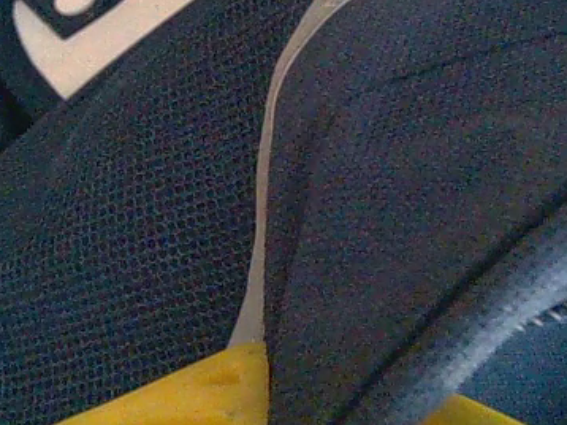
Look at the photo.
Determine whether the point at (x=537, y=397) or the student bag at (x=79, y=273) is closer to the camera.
the student bag at (x=79, y=273)
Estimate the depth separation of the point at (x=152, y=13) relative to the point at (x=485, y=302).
approx. 146 millimeters
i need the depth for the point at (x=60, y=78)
approx. 199 millimeters
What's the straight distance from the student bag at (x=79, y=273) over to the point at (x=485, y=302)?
approx. 96 millimeters
